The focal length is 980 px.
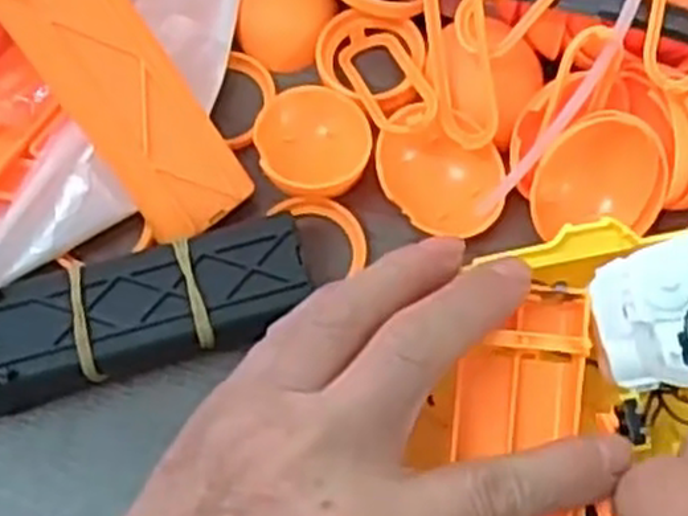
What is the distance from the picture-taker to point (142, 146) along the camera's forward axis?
0.28 meters

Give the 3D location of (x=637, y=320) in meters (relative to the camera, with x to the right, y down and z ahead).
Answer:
(0.077, 0.016, 0.258)

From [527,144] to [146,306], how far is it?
12.2 centimetres

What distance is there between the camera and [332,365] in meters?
0.23

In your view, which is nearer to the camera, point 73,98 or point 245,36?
point 73,98

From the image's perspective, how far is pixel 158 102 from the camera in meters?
0.28

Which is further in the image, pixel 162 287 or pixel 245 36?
pixel 245 36

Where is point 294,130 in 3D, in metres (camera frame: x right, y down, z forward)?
(-0.016, -0.040, 0.309)

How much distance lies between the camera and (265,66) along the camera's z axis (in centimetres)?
32.3

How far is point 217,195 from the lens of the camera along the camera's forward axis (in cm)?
29.5

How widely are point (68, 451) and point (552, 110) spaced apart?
17.2 cm

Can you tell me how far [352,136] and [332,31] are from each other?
0.04 m

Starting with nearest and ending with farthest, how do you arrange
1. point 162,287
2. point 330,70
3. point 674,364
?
point 674,364
point 162,287
point 330,70

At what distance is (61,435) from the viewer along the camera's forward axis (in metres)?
0.29

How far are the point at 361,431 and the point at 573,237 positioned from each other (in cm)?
8.6

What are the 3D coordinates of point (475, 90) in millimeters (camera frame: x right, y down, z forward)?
(40, -52, 301)

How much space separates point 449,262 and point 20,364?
121 mm

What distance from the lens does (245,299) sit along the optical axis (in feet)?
0.92

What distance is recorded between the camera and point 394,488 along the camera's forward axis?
0.22 m

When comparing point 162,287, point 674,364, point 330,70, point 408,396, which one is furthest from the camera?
point 330,70

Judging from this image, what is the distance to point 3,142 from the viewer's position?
0.30m

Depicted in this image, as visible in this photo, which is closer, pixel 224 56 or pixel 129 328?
pixel 129 328
